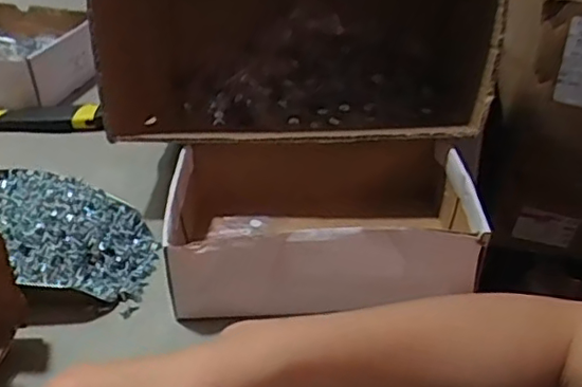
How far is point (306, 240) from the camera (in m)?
0.469
